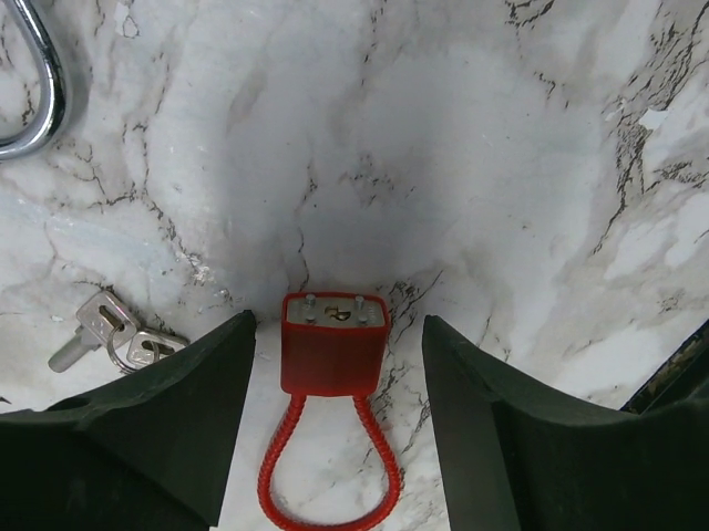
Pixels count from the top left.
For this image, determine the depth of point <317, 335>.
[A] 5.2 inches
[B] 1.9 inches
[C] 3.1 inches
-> [A]
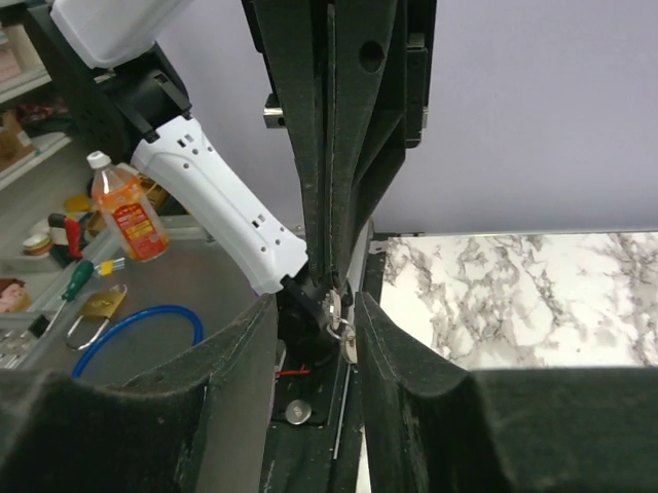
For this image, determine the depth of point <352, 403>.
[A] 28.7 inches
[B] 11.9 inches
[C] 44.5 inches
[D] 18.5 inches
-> [D]
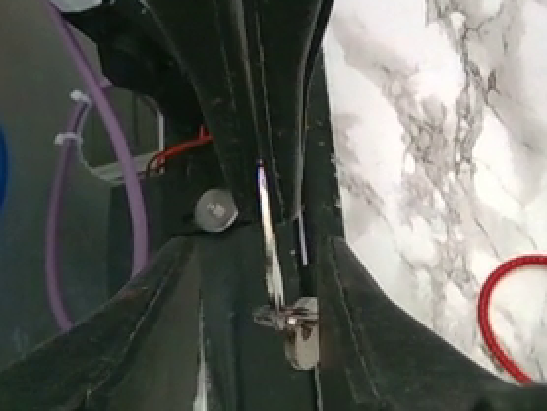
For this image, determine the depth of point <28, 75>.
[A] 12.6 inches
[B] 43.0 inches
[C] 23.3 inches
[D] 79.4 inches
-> [C]
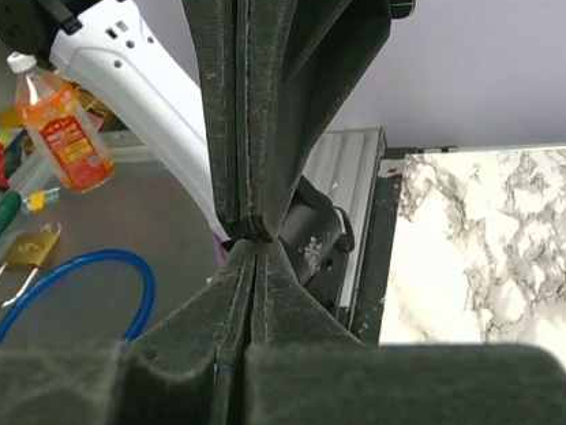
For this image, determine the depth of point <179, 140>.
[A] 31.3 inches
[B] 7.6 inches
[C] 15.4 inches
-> [C]
